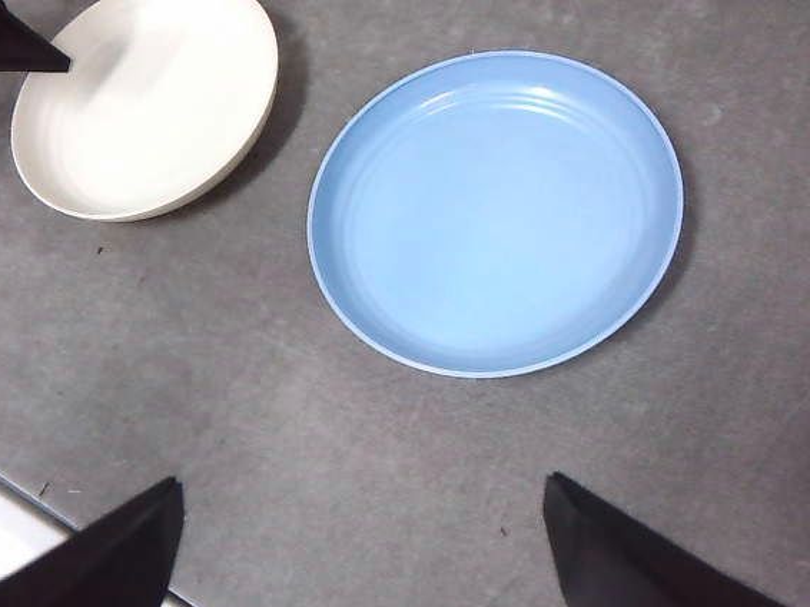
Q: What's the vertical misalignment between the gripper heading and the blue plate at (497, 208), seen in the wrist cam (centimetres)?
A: up 0.9cm
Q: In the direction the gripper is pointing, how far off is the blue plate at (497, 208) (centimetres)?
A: approx. 27.0cm
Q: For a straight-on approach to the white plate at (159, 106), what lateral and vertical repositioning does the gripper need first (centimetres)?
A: left 14.5cm / up 6.1cm
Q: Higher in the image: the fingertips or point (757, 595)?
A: the fingertips
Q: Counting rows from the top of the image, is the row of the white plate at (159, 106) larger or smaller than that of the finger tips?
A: smaller
